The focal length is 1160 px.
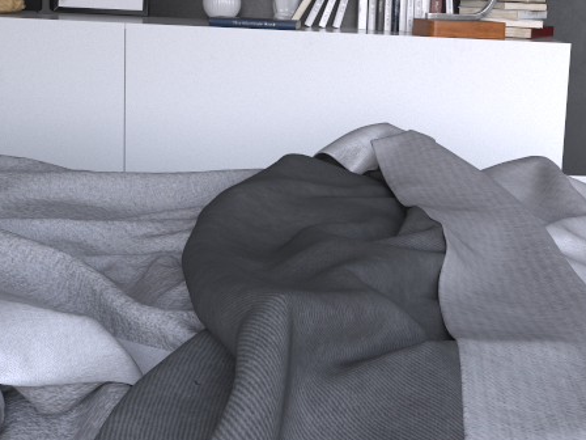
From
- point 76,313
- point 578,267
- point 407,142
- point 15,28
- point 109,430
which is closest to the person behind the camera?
point 109,430

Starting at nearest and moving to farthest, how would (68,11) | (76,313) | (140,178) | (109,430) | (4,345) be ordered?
(109,430) → (4,345) → (76,313) → (140,178) → (68,11)

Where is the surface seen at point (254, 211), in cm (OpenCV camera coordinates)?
(-6, -1, 172)

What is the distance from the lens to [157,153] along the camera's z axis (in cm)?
391

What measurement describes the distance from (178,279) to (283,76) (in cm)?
244

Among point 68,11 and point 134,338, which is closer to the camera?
point 134,338

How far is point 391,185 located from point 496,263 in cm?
47

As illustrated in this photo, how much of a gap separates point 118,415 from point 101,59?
2984mm

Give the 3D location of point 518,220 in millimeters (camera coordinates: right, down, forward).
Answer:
(349, 1, 1773)

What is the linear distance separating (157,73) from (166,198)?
1.88 metres

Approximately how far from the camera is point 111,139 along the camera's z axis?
3899 millimetres

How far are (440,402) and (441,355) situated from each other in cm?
8

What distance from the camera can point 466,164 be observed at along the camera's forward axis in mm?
2070

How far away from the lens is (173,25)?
3818 mm

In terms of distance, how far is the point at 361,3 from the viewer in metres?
4.12

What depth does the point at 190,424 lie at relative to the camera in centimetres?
97

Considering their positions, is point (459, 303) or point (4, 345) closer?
point (4, 345)

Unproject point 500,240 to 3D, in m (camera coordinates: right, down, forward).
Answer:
(0.31, 0.03, 1.71)

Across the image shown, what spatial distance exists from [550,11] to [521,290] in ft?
10.3

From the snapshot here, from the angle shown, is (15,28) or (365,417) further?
(15,28)

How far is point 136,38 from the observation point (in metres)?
3.83

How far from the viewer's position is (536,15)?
4160 millimetres

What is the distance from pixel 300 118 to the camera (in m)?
3.88
